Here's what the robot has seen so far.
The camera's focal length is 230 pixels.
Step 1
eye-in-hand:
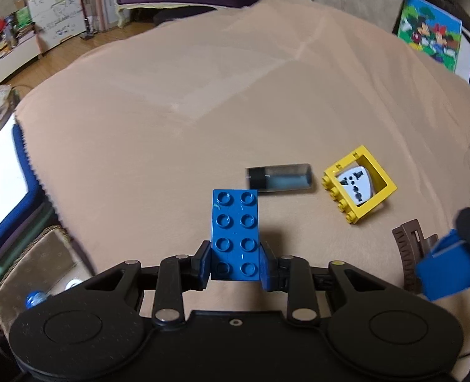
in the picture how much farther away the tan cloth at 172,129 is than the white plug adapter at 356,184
around 91 millimetres
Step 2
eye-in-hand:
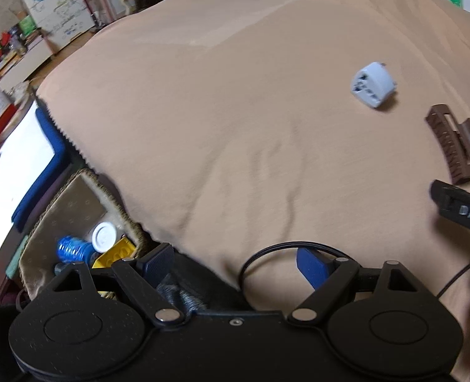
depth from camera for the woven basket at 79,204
around 319 millimetres
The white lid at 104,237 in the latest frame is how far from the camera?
around 301 millimetres
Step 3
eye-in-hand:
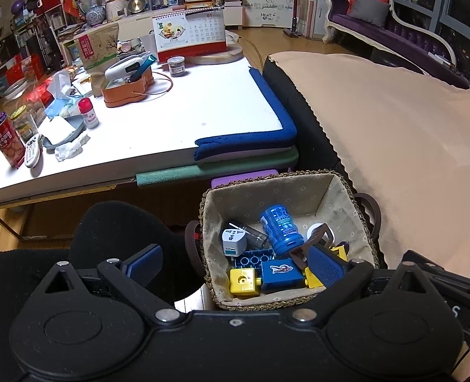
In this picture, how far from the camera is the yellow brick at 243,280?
around 309 millimetres
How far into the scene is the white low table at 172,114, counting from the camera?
around 517 millimetres
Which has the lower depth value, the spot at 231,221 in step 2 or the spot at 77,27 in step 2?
the spot at 231,221 in step 2
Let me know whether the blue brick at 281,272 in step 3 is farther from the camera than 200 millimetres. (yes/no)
yes
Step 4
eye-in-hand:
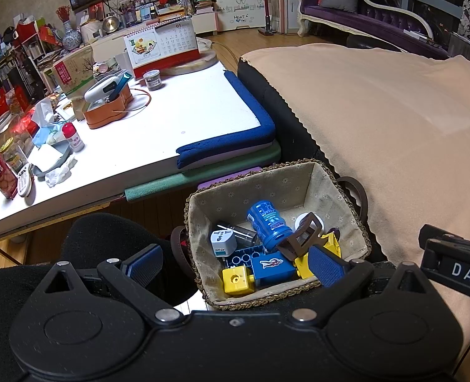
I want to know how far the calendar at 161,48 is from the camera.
around 645 millimetres
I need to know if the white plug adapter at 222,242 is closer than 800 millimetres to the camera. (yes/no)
yes
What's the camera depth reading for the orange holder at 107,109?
around 542 millimetres
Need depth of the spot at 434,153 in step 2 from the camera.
around 170 millimetres
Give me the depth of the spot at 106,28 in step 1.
around 1642 millimetres
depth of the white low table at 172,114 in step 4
around 551 millimetres
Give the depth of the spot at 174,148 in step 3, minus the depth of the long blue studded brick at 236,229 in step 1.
300 millimetres
